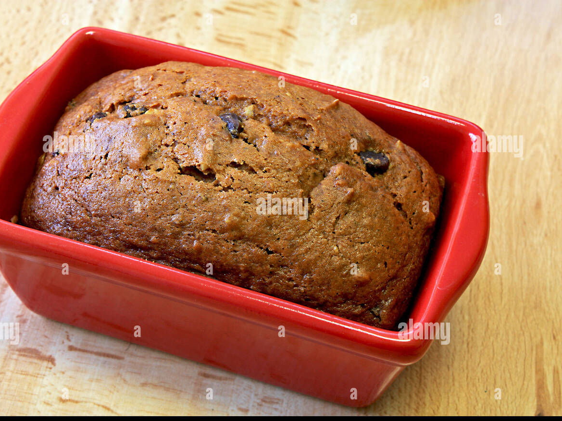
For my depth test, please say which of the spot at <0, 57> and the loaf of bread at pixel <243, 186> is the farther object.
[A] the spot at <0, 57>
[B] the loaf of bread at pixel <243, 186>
A
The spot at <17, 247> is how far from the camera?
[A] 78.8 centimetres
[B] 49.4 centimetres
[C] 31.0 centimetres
C
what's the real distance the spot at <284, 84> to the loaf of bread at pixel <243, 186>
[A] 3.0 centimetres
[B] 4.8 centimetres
B
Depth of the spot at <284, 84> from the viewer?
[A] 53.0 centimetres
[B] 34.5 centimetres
B
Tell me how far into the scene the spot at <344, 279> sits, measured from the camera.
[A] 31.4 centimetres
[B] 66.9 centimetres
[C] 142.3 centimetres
A
